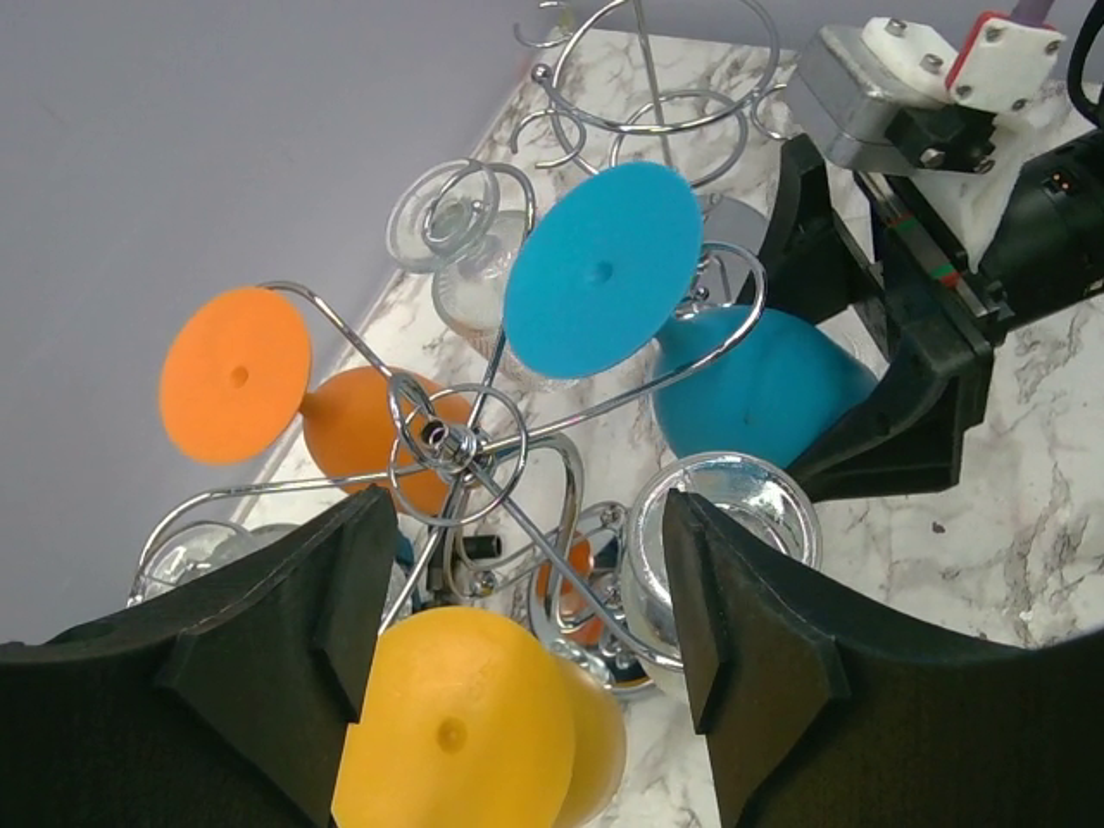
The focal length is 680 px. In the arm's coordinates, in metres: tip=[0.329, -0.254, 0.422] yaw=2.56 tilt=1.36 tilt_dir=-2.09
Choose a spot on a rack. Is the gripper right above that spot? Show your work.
Rack: pixel (451, 444)
Where the gripper would land: (696, 694)
Error right in the image ≈ -0.052 m
Error up in the image ≈ 0.055 m
Image right, in the arm's axes = (cos(yaw), sin(yaw)) = (cos(2.56), sin(2.56)) = (-0.836, 0.549)
Image up, in the arm's axes = (-sin(yaw), cos(yaw)) = (-0.549, -0.836)
Move = error right × image right + error up × image up = -0.052 × (-0.836, 0.549) + 0.055 × (-0.549, -0.836) = (0.013, -0.075) m
Target = tip + move = (0.329, -0.254) + (0.013, -0.075) = (0.342, -0.329) m
Distance to move = √(0.013² + (-0.075)²) = 0.076 m
Lined up (within 0.02 m)? 0.076 ≥ 0.02, so no
